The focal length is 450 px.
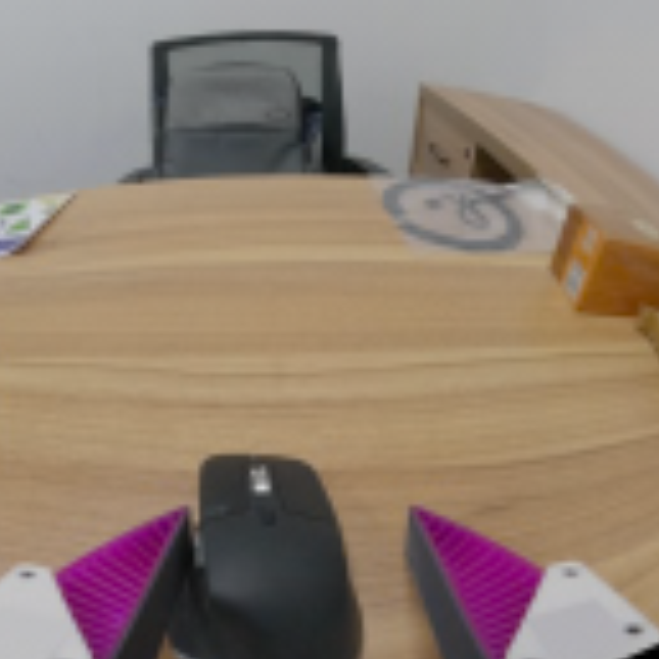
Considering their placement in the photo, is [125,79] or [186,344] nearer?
[186,344]

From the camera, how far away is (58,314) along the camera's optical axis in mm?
304

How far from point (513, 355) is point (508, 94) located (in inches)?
61.94

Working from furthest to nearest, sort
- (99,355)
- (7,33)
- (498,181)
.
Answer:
(7,33), (498,181), (99,355)

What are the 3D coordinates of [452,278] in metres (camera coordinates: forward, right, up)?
(0.369, 0.104, 0.044)

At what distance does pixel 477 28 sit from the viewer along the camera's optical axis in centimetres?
127.4

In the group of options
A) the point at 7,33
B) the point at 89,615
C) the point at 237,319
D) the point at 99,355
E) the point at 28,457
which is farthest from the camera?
the point at 7,33

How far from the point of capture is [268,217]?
43.0 centimetres

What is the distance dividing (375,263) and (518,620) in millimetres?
321

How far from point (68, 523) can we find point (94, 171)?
1680 millimetres

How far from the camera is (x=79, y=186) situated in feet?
4.969

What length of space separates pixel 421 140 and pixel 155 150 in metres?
0.725

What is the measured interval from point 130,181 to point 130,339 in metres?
0.669

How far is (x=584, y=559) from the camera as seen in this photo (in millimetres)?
188

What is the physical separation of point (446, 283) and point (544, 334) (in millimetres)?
91

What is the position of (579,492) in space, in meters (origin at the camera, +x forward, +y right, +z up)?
(0.220, 0.149, -0.093)

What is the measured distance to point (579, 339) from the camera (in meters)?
0.324

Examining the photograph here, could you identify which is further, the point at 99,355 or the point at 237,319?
the point at 237,319

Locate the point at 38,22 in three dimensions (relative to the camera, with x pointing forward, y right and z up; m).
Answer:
(1.039, -1.020, 1.140)

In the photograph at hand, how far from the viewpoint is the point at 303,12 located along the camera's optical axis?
4.013 ft

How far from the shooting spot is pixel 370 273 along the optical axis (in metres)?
0.366

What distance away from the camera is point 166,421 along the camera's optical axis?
9.50 inches
